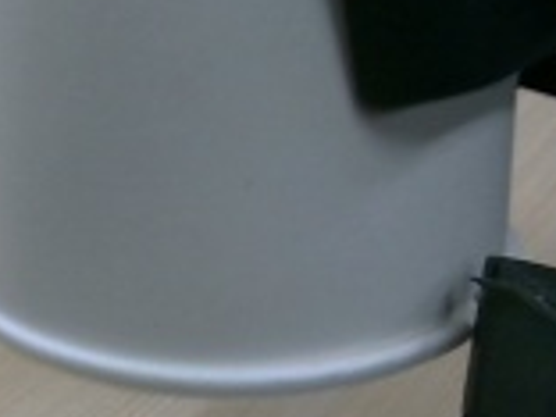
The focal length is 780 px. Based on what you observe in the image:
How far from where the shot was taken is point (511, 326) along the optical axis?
8.9cm

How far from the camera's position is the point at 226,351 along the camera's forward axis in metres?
0.093

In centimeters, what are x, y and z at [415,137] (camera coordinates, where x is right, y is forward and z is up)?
(1.5, 9.4, 0.8)

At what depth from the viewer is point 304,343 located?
3.74 inches

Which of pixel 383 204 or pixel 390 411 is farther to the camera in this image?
pixel 390 411

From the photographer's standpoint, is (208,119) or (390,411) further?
(390,411)

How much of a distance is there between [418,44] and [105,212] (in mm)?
38

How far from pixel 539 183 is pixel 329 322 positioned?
1.015 feet

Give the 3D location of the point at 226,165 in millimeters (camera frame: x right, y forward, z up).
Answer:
(-6, 87, 5)

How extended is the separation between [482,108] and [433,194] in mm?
12

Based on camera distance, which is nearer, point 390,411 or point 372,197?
point 372,197

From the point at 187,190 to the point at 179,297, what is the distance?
0.043 ft

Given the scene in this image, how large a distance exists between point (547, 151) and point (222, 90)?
361 millimetres

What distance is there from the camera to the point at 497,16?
0.271ft

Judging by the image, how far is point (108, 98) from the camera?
0.277ft

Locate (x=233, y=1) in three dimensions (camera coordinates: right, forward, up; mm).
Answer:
(-5, 81, 21)

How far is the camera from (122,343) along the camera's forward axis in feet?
0.303

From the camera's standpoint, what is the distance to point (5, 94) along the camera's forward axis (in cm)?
9.0

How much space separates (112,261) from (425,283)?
0.128 feet

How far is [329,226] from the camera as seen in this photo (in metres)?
0.092

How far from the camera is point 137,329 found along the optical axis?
92 millimetres
